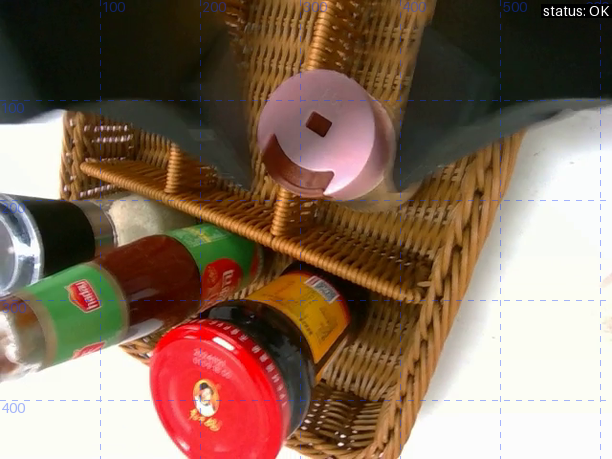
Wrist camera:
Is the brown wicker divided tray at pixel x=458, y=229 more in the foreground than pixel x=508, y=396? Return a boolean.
true
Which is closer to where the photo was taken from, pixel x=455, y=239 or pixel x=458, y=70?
pixel x=458, y=70
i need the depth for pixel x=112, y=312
roughly 0.162 metres
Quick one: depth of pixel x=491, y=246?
roughly 0.228 metres
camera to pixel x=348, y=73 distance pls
roughly 0.235 metres
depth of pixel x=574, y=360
roughly 0.218 metres
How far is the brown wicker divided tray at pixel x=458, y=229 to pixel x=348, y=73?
roughly 0.123 metres
